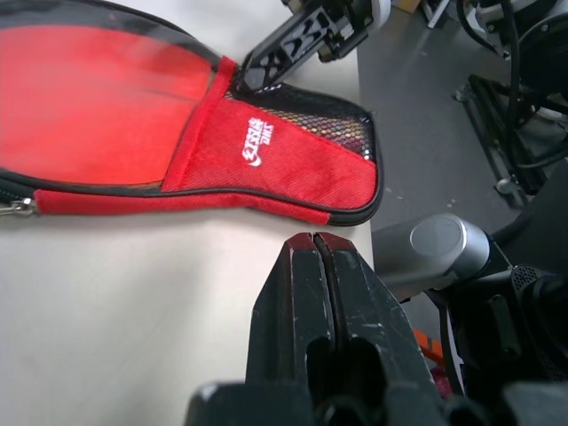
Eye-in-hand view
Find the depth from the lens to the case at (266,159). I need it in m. 0.19 metres
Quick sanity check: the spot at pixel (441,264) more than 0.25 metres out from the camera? yes
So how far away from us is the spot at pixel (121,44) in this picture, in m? 0.23 metres
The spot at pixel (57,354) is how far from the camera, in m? 0.13 metres
